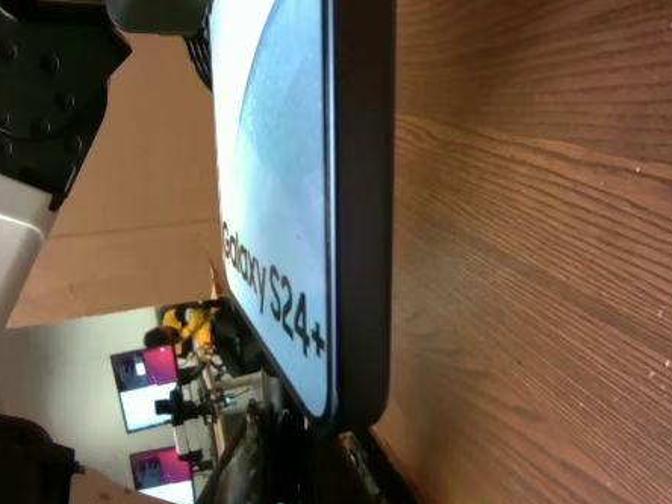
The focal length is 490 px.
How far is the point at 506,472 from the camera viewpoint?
344 millimetres

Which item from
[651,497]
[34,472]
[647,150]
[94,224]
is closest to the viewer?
[647,150]

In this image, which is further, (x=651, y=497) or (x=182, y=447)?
(x=182, y=447)

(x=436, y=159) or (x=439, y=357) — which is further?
(x=439, y=357)

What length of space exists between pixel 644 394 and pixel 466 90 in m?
0.20

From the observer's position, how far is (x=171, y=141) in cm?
81.0

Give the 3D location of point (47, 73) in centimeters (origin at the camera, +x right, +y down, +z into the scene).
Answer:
(-10.5, -6.5, 17.1)

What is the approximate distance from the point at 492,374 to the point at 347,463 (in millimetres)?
295

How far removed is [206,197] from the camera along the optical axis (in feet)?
2.80

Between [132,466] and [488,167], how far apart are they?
145.26 inches

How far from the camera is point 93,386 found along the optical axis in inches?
134.65

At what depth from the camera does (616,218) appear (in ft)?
0.79

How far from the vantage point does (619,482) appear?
0.26 metres

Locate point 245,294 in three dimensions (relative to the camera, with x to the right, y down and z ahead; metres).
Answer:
(-0.019, 0.009, 0.100)

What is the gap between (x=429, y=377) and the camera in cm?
42.3

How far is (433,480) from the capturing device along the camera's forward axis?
441 millimetres

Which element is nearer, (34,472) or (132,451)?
(34,472)

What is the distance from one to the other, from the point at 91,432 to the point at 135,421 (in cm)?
43.9

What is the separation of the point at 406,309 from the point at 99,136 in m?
0.60

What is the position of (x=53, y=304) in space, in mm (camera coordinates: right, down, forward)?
(-485, 91, 806)

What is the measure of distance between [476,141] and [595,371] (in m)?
0.15

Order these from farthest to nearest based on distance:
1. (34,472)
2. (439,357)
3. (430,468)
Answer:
(430,468) > (439,357) > (34,472)

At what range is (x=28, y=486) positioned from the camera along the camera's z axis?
0.28m
